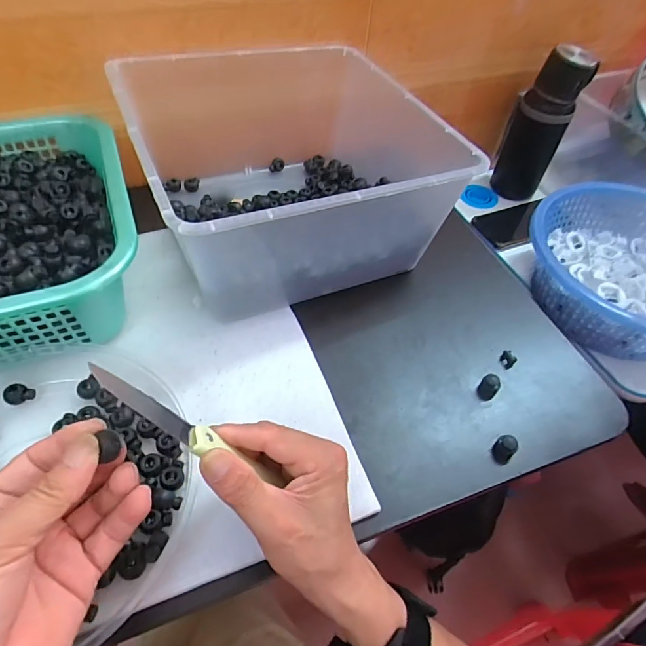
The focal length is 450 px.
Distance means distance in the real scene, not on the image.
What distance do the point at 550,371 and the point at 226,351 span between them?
31.6 cm

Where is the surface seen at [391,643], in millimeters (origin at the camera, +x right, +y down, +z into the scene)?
(43, 199, 277)

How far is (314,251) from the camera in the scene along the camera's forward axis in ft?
1.35

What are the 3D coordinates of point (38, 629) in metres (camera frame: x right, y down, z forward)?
(-0.134, 0.145, 0.210)

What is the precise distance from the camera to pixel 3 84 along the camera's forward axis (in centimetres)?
46.3

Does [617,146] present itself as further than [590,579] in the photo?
No

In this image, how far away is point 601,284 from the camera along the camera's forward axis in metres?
0.52

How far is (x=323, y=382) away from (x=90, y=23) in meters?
0.44

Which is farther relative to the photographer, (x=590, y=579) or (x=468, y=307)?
(x=590, y=579)

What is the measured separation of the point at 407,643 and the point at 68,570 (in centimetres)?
20.6

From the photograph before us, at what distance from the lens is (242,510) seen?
10.14 inches

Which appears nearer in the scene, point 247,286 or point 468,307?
point 247,286

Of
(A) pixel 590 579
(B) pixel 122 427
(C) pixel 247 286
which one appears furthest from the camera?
(A) pixel 590 579

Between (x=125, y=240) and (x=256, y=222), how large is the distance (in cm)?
11.8

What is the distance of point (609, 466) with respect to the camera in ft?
3.39

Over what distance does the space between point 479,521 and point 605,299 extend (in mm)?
420

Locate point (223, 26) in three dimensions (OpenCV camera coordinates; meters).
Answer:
(-0.111, -0.329, 0.495)

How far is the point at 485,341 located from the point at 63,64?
1.743 ft

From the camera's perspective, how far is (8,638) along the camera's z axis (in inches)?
7.88

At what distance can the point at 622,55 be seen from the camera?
2.390 ft

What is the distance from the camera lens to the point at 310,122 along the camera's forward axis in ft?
2.00

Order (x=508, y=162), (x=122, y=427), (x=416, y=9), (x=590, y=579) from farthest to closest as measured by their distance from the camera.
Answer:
(x=590, y=579) → (x=508, y=162) → (x=416, y=9) → (x=122, y=427)

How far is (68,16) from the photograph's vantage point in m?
0.45
